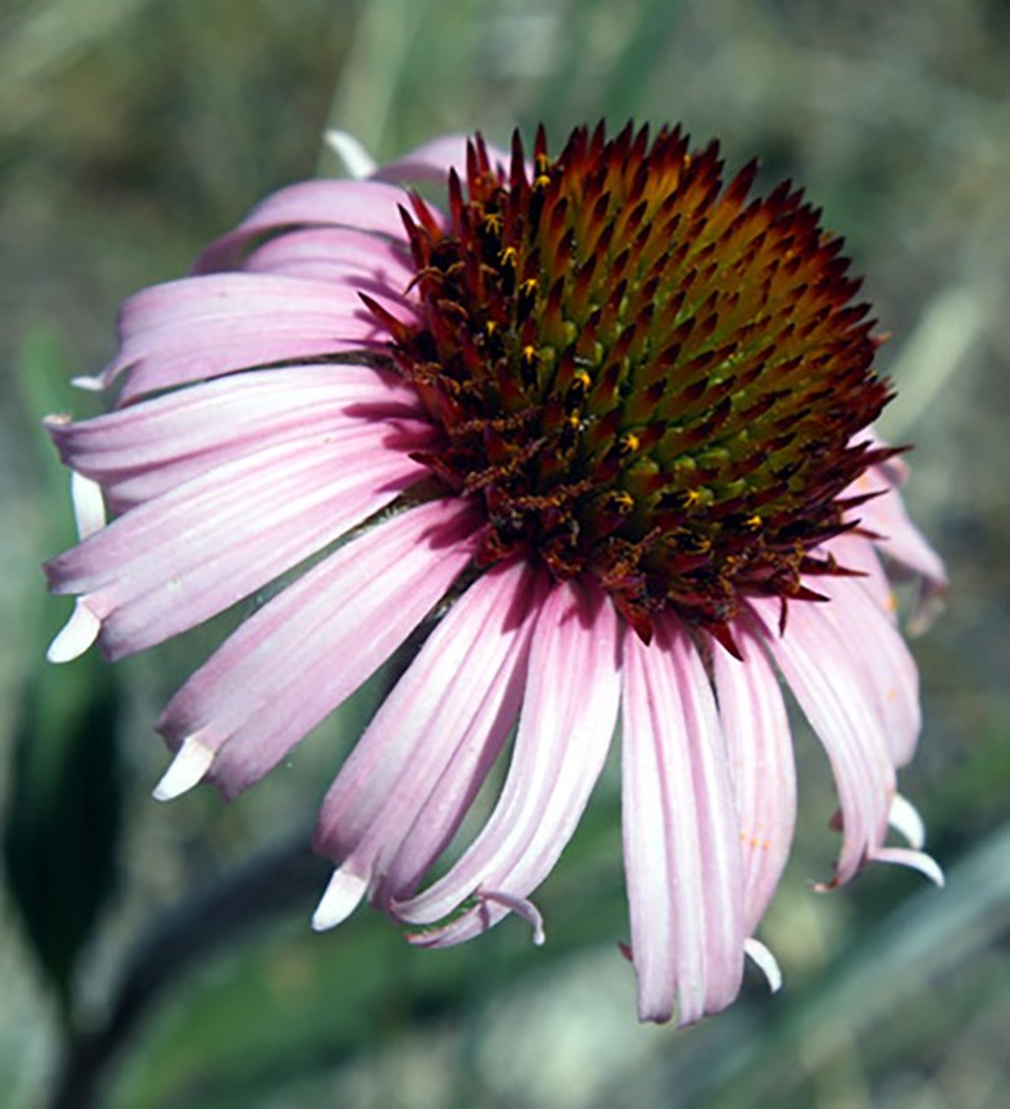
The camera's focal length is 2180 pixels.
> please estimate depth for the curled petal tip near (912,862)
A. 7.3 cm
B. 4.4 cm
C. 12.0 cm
C.
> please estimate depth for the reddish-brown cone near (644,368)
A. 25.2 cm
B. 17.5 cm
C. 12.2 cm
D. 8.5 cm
C.
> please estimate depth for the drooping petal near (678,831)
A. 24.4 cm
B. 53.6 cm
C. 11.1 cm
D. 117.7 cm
C.
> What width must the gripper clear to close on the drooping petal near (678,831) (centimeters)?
0.6 cm.
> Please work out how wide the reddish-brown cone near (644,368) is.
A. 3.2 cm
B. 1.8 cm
A.
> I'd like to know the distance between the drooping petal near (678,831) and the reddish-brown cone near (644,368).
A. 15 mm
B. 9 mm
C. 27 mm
C.
